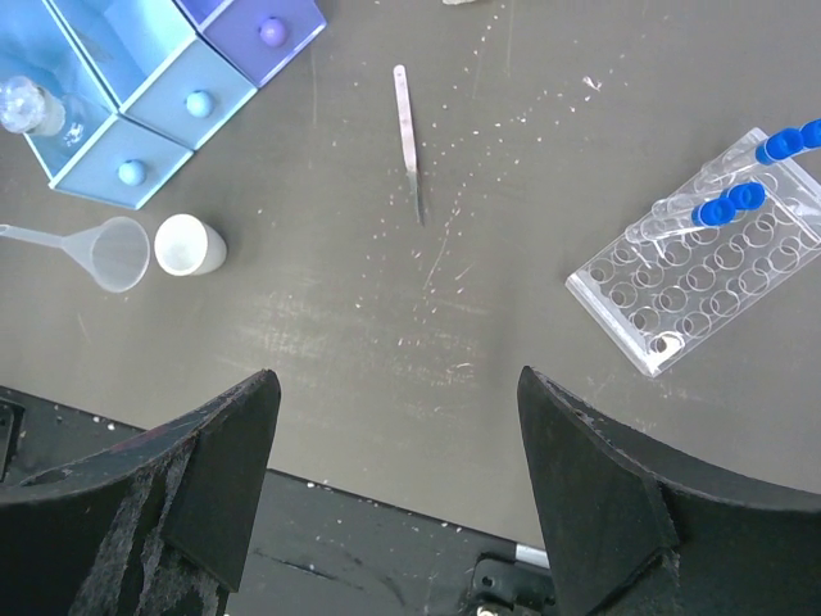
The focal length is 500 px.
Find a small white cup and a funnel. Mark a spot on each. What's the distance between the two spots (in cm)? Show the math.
Small white cup: at (189, 249), depth ≈ 37.0 cm
Funnel: at (112, 250), depth ≈ 42.9 cm
Difference in the image plane ≈ 9.3 cm
Depth difference = 42.9 − 37.0 = 5.9 cm
Total distance = √(difference in the image plane² + depth difference²) = √(9.3² + 5.9²) = 11.0 cm
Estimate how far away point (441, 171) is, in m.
0.358
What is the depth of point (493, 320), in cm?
34.4
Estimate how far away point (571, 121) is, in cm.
33.7
